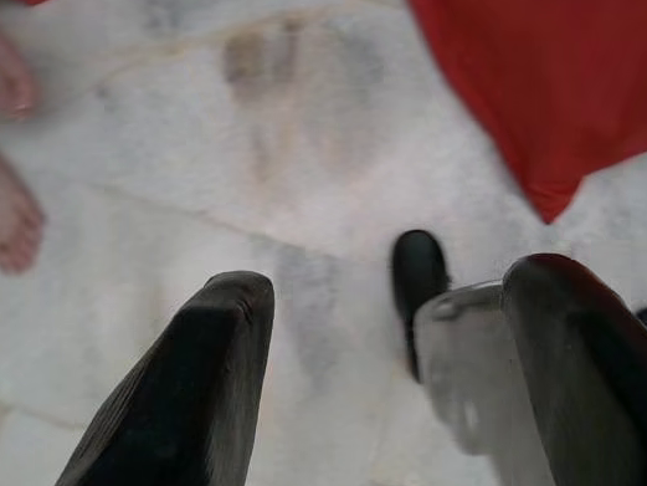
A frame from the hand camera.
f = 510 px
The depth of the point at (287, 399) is 63.7 cm.
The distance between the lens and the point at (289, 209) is 63.8 cm.
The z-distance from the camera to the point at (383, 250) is 62.5 cm.
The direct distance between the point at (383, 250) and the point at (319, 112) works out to 19.0 cm.
